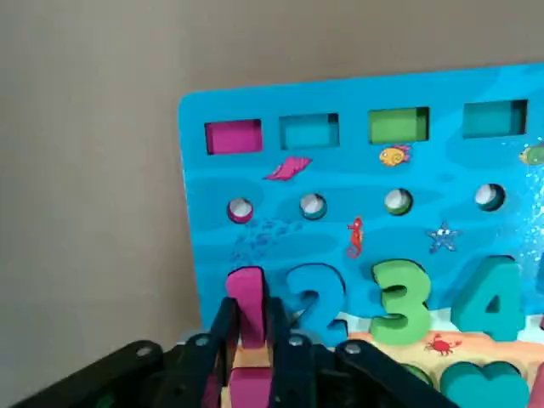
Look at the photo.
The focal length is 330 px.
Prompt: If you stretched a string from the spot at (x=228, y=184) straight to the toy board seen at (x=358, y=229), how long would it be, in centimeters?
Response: 6 centimeters

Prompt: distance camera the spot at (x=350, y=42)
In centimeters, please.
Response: 14 centimeters

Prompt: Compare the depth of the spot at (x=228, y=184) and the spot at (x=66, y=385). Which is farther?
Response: the spot at (x=228, y=184)

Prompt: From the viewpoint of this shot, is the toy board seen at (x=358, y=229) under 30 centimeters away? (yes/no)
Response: yes

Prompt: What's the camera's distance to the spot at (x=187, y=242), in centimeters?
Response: 17 centimeters

